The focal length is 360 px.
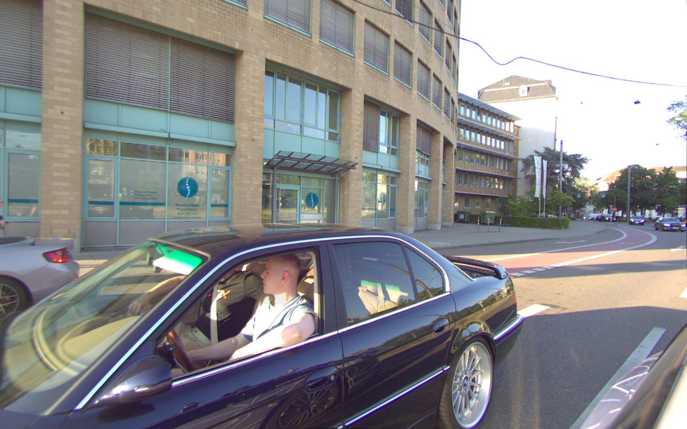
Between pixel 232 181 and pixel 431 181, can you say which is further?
pixel 431 181

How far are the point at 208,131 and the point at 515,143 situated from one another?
195ft

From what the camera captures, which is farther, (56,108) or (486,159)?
(486,159)

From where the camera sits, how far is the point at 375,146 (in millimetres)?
19002

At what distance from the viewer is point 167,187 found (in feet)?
39.5

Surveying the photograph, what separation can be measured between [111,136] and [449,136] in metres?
23.0

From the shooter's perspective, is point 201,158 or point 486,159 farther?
point 486,159

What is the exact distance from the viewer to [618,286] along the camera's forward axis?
7.55 metres

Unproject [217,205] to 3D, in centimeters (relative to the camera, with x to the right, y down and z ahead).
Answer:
(-446, -17, 1307)

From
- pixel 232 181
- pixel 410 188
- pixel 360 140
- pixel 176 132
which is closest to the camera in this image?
pixel 176 132

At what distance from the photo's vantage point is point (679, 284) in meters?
7.82

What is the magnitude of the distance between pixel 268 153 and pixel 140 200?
194 inches

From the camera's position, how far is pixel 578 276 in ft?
28.7

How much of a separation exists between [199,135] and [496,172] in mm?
49143

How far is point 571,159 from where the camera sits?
2044 inches

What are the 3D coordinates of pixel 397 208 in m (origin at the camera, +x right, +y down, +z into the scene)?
(3.49, -0.11, 21.18)

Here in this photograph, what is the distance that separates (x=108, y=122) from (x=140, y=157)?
1312 mm

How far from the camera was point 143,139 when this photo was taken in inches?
455

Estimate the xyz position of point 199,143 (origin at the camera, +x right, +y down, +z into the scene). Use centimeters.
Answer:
(-495, -227, 1260)

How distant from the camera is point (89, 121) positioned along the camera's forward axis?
34.9 feet

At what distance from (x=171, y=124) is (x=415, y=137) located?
45.5ft

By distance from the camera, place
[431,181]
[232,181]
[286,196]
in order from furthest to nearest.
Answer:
1. [431,181]
2. [286,196]
3. [232,181]

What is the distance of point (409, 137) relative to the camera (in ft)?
68.2
